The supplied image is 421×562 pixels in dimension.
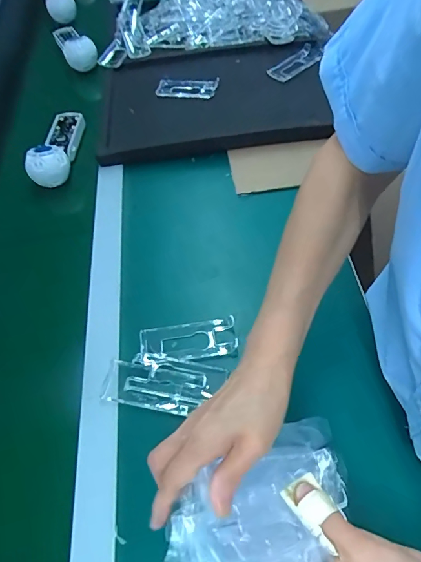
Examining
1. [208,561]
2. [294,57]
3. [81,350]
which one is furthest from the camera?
[81,350]

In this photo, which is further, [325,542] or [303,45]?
[303,45]

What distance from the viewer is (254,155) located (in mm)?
617

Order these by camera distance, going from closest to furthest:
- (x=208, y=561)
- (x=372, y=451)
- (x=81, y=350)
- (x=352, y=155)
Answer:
(x=208, y=561) < (x=352, y=155) < (x=372, y=451) < (x=81, y=350)

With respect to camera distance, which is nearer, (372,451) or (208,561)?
(208,561)

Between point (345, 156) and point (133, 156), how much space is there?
1.304 feet

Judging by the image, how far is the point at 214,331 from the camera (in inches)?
17.96

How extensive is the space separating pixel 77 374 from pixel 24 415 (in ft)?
0.404

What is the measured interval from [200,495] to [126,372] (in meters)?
0.187

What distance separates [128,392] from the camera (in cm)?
41.7

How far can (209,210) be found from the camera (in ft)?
1.847

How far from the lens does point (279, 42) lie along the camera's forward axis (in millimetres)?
743

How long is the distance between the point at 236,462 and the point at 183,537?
5.8 cm

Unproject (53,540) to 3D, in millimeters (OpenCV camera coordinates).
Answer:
(-305, 506, 761)

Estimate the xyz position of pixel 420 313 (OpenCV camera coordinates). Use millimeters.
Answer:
(146, 23, 272)

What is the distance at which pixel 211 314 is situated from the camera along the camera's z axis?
468 mm

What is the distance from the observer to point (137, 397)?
415 mm

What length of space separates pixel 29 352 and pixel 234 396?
1.983ft

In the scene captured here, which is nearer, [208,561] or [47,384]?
[208,561]

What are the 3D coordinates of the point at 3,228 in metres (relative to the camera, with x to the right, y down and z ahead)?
(-0.329, -0.084, 0.621)

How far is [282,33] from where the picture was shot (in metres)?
0.738

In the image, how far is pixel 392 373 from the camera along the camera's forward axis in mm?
369

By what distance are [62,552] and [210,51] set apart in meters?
1.022
